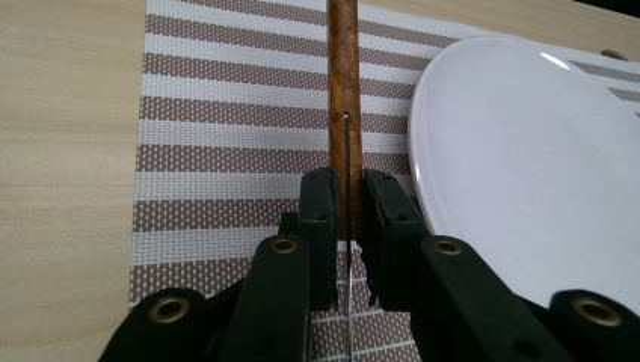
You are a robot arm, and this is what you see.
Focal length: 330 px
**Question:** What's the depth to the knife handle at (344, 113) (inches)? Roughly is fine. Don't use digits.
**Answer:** Four inches.

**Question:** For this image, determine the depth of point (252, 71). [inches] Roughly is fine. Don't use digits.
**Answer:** Six inches.

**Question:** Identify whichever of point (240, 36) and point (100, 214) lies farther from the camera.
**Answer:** Point (240, 36).

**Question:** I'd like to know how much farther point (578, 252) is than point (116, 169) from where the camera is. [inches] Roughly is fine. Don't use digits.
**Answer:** Two inches.

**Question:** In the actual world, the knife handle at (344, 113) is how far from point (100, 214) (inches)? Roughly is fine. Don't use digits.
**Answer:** Three inches.

